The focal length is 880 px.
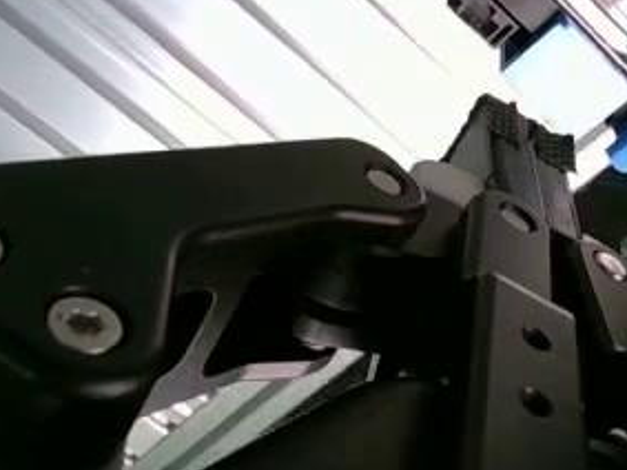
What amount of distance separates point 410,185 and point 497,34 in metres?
0.099

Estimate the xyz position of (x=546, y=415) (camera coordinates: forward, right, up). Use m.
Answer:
(0.083, 0.023, -0.018)

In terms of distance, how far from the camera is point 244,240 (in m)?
0.096

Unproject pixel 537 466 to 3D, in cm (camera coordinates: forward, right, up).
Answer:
(7.5, 2.0, -2.0)

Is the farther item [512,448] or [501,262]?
[501,262]

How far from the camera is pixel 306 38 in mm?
377

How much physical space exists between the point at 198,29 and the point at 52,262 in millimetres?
318

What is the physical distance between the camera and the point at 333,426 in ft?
0.266

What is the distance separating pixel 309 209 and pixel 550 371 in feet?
0.108

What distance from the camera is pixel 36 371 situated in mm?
72

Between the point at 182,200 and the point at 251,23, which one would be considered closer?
the point at 182,200

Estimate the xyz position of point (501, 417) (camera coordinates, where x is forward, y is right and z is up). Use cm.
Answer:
(7.9, 1.7, -1.7)

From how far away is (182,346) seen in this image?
0.102 m

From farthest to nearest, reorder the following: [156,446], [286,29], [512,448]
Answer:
[156,446] > [286,29] > [512,448]

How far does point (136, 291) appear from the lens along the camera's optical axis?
8.1 centimetres

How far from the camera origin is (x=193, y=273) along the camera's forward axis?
0.308ft

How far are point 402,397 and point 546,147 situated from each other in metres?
0.079

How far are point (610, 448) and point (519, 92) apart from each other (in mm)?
129

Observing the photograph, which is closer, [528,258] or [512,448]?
[512,448]

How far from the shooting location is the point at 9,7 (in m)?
0.396

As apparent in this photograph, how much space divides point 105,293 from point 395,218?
4.1 centimetres

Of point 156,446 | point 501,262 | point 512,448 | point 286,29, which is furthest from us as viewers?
point 156,446

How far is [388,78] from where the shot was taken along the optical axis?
0.381 metres
